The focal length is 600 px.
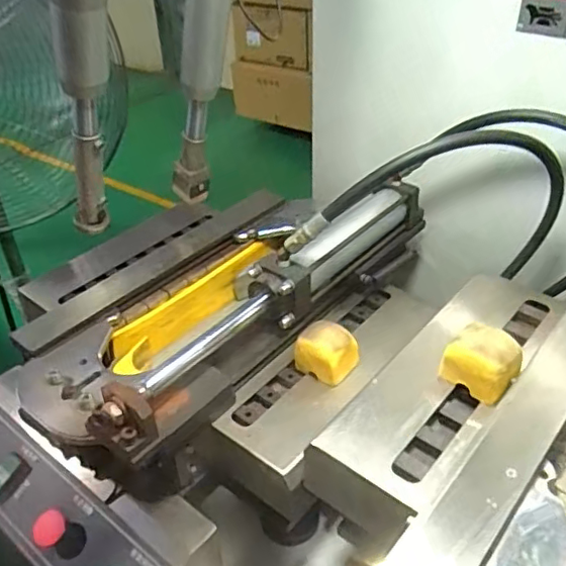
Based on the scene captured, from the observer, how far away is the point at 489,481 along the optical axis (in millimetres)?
495

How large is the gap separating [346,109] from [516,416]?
0.675m

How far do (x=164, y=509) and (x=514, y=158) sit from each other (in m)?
0.657

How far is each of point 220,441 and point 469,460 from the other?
0.295 meters

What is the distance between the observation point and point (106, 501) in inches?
28.03

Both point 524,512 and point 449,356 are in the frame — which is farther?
point 449,356

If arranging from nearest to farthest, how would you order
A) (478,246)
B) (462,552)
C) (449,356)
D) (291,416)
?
(462,552), (449,356), (291,416), (478,246)

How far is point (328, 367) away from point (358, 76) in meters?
0.540

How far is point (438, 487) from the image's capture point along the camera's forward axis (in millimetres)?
495

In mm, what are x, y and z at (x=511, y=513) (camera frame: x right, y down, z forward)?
(180, 182, 469)

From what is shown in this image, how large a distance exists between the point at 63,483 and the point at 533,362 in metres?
0.560

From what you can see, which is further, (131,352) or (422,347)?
(131,352)

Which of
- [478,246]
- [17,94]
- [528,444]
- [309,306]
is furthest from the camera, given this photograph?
[17,94]

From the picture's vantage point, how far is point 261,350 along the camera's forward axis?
74.5 centimetres

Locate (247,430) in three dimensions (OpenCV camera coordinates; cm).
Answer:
(-4.1, 16.8, 68.0)

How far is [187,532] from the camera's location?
0.675 meters

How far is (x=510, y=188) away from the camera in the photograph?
0.873 meters

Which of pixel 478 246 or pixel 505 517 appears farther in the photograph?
pixel 478 246

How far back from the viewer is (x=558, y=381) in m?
0.568

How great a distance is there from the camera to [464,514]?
1.532 ft

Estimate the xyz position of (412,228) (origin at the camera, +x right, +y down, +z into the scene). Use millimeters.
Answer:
(199, -83, 914)

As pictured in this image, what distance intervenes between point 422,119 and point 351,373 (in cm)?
54.4

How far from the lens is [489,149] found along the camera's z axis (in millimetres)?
831
